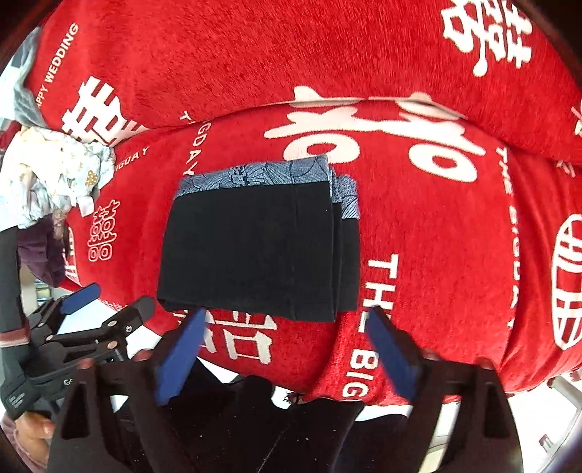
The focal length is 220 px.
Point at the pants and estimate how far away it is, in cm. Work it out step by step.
Pixel: (255, 251)
Endpoints: (256, 313), (269, 162)
Size in pixels = sqrt((269 - 256)^2 + (313 - 162)^2) = 152 px
Physical size ≈ 18.8 cm
Distance = focal length * physical size / size in pixels = 220 * 18.8 / 152 = 27.2 cm
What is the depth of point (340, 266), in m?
0.244
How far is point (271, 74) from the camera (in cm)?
27.4
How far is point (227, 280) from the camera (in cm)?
27.7
